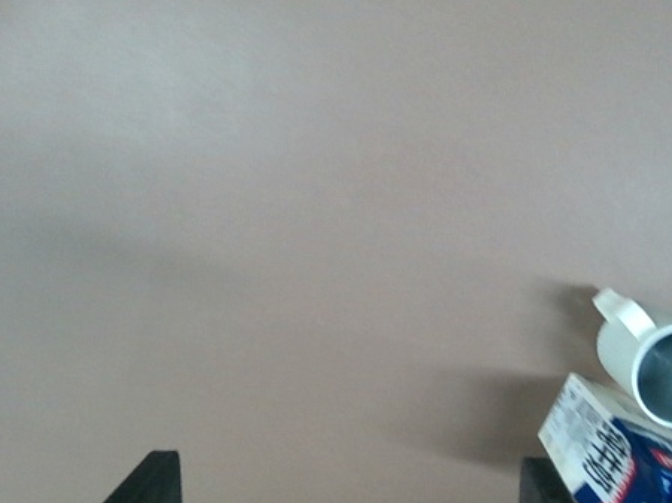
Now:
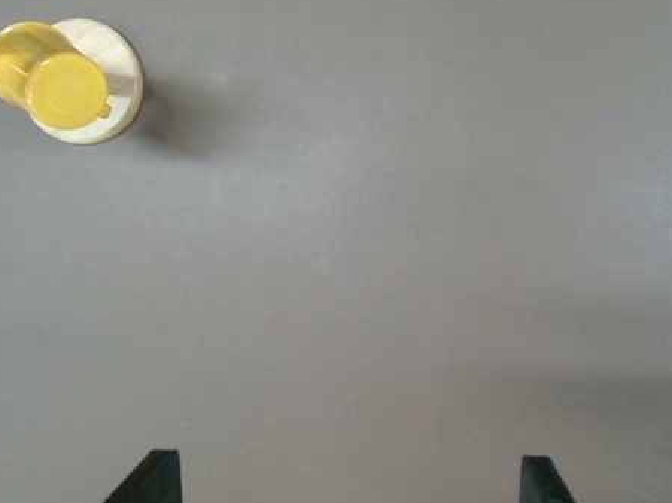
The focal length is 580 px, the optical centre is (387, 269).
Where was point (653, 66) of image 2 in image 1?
out of view
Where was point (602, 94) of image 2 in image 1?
[374, 5]
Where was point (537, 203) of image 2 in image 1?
[279, 117]
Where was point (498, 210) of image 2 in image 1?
[235, 117]
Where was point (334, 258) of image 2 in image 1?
[45, 135]
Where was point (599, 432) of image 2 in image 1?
[306, 386]
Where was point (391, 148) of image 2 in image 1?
[126, 19]
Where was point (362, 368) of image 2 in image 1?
[61, 265]
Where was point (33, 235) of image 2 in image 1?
out of view
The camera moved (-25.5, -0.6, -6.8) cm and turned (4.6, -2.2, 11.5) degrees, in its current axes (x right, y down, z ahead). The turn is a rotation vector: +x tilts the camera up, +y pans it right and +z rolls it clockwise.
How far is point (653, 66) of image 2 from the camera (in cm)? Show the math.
Same point in image 1: out of view, so can't triangulate
Estimated depth: about 58.7 cm
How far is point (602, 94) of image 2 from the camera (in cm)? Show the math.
Same point in image 1: (374, 5)
Lens distortion: small
Corrected for the turn = (374, 5) rotated by (-4.6, 2.2, -11.5) degrees = (350, 65)
Parallax in x = 350 - 602 = -252 px
Pixels from centre = 350 - 387 = -37 px
Depth = (focal length * move right - pixels from centre * move ahead) / parallax = (580 * (-25.5) - (-37) * (-6.8)) / (-252) = (-14790 - 251.6) / (-252) = -15041.6 / (-252) = 59.7 cm
